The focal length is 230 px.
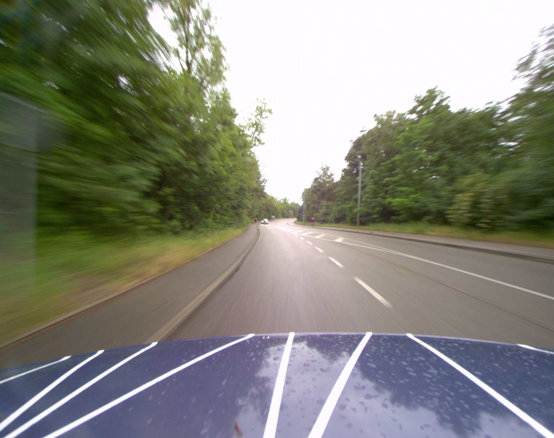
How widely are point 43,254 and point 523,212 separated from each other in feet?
58.4

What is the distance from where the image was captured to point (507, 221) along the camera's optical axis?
11.3m

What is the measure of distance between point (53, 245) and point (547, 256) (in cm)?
1430

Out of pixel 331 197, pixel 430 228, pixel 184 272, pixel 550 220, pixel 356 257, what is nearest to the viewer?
pixel 184 272

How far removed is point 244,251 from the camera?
10.5 m

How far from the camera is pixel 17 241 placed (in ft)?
18.4

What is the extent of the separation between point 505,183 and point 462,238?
3575 millimetres

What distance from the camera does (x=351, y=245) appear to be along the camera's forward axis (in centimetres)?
1207

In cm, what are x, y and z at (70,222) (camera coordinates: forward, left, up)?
(632, 530, -8)

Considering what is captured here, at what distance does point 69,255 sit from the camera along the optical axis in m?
5.65

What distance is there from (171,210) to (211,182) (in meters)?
3.17

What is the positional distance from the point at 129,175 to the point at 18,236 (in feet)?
9.29

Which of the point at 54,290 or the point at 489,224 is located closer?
the point at 54,290

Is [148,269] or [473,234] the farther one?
[473,234]

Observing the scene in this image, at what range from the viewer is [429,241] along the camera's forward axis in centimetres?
1204

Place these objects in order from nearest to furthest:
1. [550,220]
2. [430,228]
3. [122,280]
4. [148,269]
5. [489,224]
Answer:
[122,280]
[148,269]
[550,220]
[489,224]
[430,228]

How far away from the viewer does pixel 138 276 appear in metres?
5.30

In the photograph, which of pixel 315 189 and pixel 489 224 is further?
pixel 315 189

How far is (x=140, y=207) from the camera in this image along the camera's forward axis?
9044 millimetres

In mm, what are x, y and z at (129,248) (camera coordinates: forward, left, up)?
(7105, 4329, -877)

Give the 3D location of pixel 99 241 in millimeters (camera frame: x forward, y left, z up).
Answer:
(6999, 5084, -649)

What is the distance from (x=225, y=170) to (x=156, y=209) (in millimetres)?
6156

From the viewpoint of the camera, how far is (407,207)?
19.9 meters
